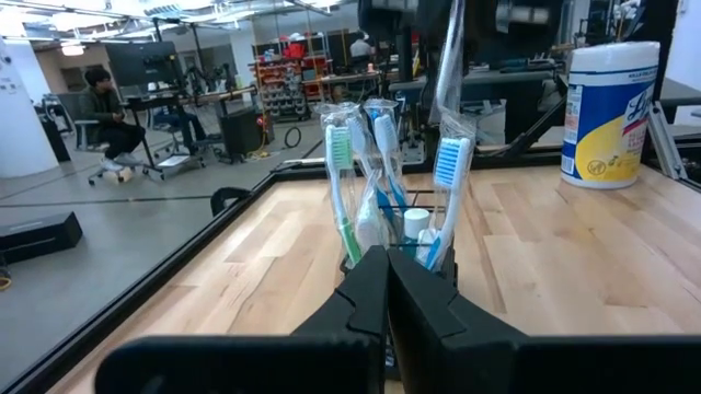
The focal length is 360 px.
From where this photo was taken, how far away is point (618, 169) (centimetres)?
Roughly 53.9 centimetres.
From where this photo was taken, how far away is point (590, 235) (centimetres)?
Roughly 44.3 centimetres.
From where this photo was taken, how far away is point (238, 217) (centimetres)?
Roughly 61.3 centimetres.
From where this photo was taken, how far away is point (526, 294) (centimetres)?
Roughly 36.3 centimetres.
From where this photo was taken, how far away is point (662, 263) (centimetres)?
Roughly 38.1 centimetres.
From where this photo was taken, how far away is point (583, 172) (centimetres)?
Roughly 56.4 centimetres.
